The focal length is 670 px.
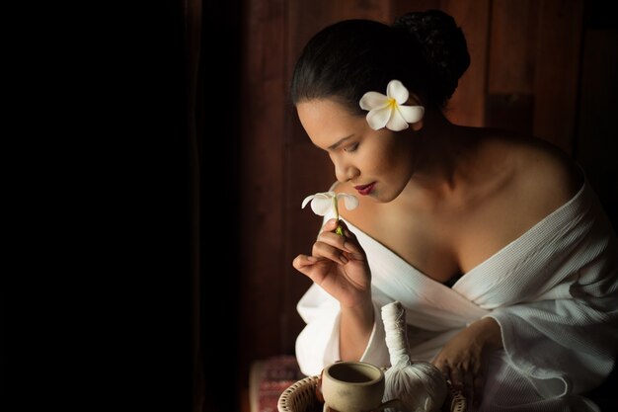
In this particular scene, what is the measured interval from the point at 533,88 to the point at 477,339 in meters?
0.86

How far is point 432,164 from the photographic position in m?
1.39

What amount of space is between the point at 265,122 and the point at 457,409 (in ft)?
3.50

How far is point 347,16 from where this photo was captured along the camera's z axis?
5.89 ft

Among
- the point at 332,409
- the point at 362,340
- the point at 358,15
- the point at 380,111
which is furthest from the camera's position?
the point at 358,15

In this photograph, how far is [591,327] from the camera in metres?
1.37

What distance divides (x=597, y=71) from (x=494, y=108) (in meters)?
0.29

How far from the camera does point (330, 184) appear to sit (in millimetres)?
1911

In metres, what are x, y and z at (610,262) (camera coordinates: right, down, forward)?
(0.64, 0.12, 1.40)

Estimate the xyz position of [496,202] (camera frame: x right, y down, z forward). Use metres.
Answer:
(0.39, -0.01, 1.40)

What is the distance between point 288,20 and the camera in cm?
180

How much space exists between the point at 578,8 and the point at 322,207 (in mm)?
1061

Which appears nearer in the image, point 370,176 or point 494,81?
point 370,176

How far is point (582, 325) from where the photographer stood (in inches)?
53.5

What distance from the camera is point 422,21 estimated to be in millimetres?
1270

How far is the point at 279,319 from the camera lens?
6.66 ft

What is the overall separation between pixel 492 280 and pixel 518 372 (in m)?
0.19

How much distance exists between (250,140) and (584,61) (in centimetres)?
95

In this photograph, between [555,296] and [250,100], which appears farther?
[250,100]

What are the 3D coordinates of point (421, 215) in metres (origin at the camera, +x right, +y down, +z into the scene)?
(0.24, 0.02, 1.43)

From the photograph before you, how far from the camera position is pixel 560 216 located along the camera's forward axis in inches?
53.1

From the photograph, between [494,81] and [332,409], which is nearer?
[332,409]

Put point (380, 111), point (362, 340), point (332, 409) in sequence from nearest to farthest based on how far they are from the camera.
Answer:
1. point (332, 409)
2. point (380, 111)
3. point (362, 340)
